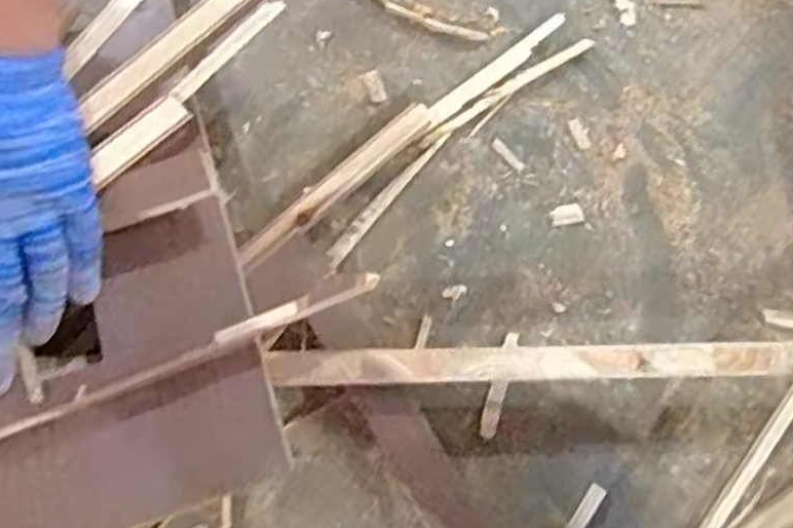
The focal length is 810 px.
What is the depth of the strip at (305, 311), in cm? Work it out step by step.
Opposite edges: (213, 343), (380, 275)
Actual size ≈ 9.0 cm
Size in the image = √((380 - 213)² + (343 - 275)²) = 180 px
Distance from the camera = focal length × actual size / size in the image = 810 × 9.0 / 180 = 40.5 cm
